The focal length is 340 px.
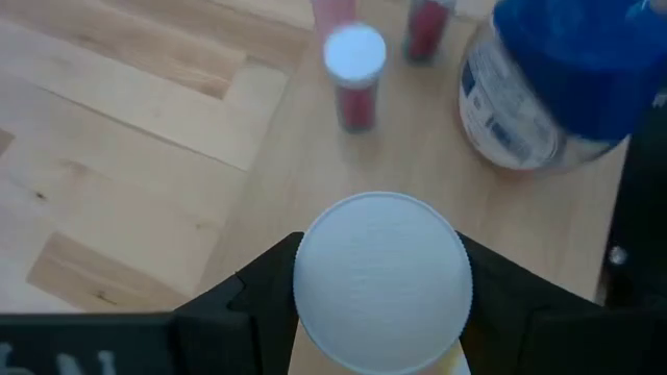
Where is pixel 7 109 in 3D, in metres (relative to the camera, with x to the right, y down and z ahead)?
(-0.269, -0.064, 0.273)

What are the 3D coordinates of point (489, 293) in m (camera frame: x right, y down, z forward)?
(0.033, 0.023, 0.074)

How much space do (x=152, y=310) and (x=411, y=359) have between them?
21.5cm

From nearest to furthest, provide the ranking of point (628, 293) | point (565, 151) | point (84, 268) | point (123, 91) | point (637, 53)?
point (637, 53), point (565, 151), point (628, 293), point (84, 268), point (123, 91)

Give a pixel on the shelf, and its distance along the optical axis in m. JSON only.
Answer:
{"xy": [417, 156], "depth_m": 0.193}

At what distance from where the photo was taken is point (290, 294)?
92 mm

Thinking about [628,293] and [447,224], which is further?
[628,293]

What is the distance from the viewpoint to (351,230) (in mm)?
87

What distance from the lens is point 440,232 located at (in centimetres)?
8.5

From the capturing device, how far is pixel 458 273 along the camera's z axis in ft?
0.267

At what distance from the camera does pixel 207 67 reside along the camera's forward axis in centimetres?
26.8

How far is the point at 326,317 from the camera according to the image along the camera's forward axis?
0.082 metres

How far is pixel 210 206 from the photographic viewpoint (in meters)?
0.243

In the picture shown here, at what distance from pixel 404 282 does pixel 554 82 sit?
3.51 inches

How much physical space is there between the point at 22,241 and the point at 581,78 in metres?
0.350

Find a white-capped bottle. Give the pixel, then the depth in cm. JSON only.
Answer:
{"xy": [380, 281], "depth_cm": 8.2}

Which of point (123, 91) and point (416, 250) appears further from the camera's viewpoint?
point (123, 91)

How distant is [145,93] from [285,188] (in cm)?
16.1

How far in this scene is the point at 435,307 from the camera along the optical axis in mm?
79
